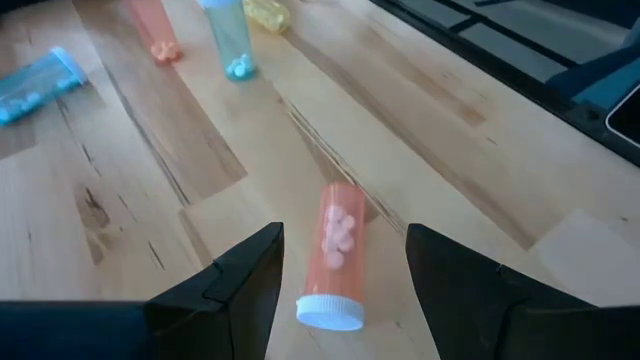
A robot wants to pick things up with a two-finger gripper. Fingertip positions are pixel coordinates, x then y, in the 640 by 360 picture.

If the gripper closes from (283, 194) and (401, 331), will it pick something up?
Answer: No

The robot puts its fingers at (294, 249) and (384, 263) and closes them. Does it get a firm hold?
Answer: Yes

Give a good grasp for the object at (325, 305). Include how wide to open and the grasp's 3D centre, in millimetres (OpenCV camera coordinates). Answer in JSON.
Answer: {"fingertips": [[289, 251], [387, 257]], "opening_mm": 46, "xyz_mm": [7, 34, 152]}

